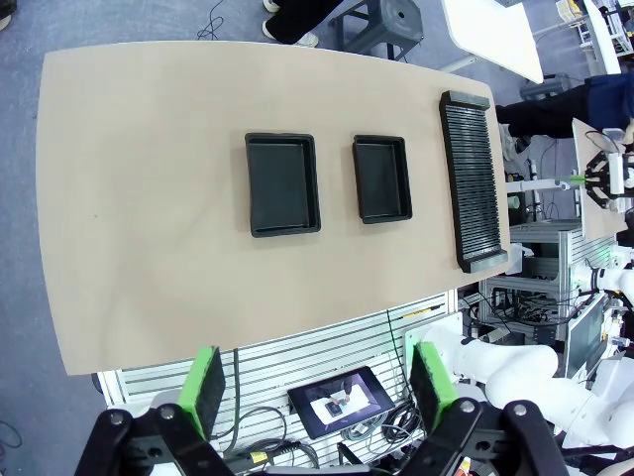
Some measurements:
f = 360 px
What is the camera-relative position of the small tablet, in centimeters, with the axes x right, y down, z forward?

(3.9, 40.3, 83.3)

